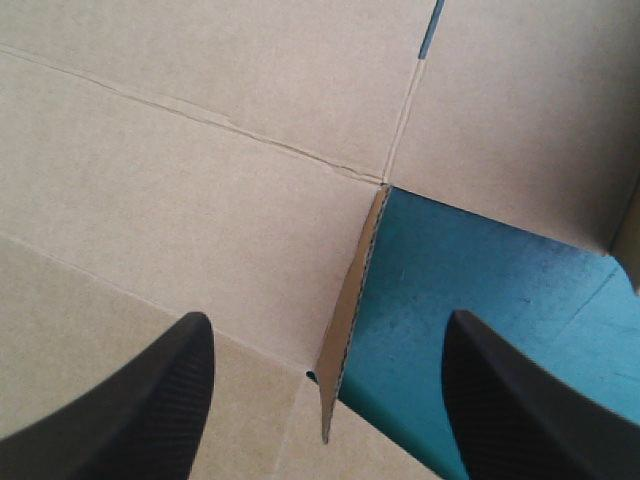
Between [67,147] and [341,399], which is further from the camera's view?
[67,147]

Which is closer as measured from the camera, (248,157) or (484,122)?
(484,122)

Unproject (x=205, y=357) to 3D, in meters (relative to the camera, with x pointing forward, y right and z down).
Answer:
(0.114, -0.026, 0.033)

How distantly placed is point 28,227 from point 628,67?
0.327 m

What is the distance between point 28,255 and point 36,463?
27.5 centimetres

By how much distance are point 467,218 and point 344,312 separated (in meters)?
0.075

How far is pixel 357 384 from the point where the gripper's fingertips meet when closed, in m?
0.141

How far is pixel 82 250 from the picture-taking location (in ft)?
0.950

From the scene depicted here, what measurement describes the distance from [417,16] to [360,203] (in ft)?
0.308

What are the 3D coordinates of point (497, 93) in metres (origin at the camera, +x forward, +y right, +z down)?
(0.230, 0.083, -0.057)

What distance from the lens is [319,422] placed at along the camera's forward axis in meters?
0.255

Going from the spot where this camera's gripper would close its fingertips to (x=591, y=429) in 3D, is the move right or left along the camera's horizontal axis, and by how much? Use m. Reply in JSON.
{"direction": "right", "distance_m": 0.038}

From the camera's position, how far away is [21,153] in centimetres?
29.8

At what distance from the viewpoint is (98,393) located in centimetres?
8.3

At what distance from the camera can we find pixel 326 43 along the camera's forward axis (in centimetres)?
25.0

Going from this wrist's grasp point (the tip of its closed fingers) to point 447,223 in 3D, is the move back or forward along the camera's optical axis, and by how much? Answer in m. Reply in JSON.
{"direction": "forward", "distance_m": 0.115}

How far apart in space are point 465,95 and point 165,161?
161 millimetres

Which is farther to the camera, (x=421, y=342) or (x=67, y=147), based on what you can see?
(x=67, y=147)

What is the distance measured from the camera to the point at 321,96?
252mm

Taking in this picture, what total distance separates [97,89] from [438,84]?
0.189 m

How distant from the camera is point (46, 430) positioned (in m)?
0.072

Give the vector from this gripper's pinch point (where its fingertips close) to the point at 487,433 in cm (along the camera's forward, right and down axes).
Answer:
(-2.9, 3.0, 0.9)

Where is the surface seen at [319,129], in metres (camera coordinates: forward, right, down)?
(0.252, 0.000, -0.045)

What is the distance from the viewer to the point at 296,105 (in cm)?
25.5

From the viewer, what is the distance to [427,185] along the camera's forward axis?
9.41 inches
